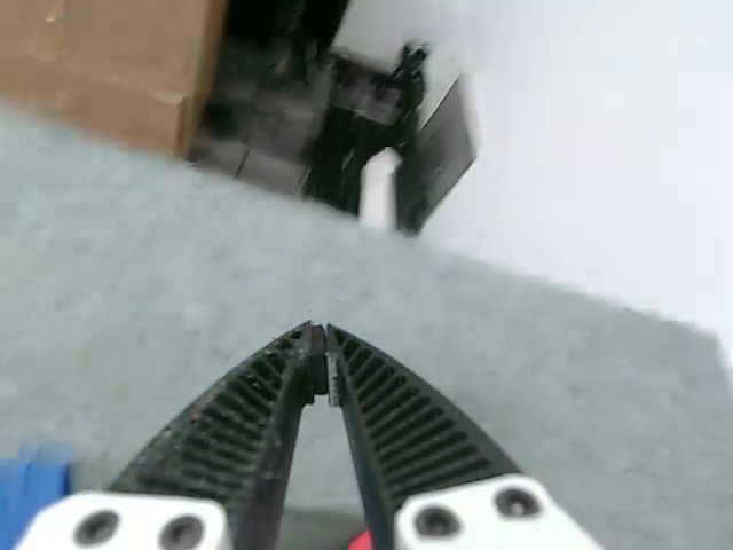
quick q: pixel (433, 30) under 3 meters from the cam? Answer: yes
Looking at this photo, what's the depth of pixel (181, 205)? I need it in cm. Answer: 36 centimeters
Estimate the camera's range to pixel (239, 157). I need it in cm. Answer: 122 centimeters
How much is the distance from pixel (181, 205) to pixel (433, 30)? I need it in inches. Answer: 43 inches
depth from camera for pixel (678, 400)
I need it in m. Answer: 0.43 meters
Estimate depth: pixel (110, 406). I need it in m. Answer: 0.28 meters
